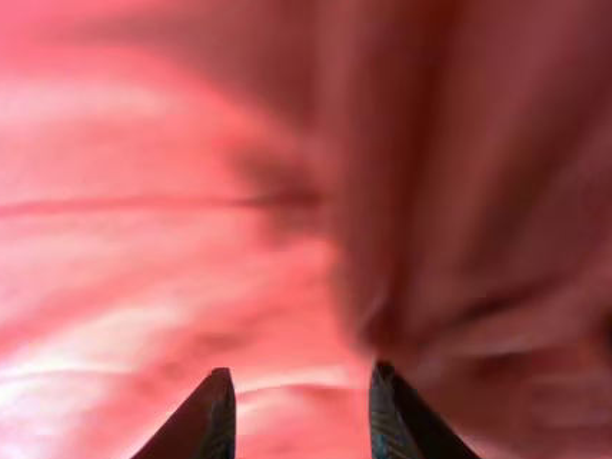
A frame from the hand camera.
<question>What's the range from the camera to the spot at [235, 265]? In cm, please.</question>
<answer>The depth is 12.8 centimetres.</answer>
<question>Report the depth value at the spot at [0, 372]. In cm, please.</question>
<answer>The spot at [0, 372] sits about 15.1 centimetres away.</answer>
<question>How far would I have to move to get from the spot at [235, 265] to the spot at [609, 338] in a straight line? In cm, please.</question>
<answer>It's about 10.4 centimetres.</answer>
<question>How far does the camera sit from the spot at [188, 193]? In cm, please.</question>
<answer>It's roughly 12.1 centimetres from the lens.</answer>
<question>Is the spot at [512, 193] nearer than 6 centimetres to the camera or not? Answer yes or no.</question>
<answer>no</answer>
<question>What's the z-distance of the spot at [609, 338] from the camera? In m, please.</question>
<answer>Depth: 0.126 metres.</answer>
